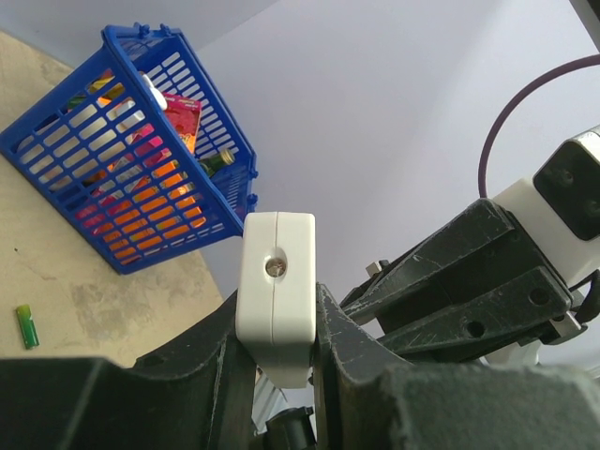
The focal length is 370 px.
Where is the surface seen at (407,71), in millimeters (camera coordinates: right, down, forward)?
(219, -337, 783)

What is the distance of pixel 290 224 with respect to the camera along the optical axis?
98 mm

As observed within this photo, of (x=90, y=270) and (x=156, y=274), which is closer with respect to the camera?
(x=90, y=270)

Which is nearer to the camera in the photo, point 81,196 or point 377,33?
point 81,196

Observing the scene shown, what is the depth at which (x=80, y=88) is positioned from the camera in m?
0.394

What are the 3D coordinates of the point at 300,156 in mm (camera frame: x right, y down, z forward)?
(-12, -161, 822)

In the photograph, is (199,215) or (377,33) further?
(377,33)

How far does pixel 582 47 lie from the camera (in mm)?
728

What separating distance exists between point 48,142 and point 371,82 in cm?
62.0

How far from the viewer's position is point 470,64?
763 mm

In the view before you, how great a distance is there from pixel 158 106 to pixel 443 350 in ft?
1.205

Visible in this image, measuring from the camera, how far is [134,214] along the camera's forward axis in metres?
0.481

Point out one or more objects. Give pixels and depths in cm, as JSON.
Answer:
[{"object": "white remote control", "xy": [276, 281], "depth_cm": 9.2}]

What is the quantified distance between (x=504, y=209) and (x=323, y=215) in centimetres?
62.6

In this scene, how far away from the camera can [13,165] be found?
0.437 m

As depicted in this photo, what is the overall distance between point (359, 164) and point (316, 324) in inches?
28.87

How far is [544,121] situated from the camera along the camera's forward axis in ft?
2.431

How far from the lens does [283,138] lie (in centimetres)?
82.8
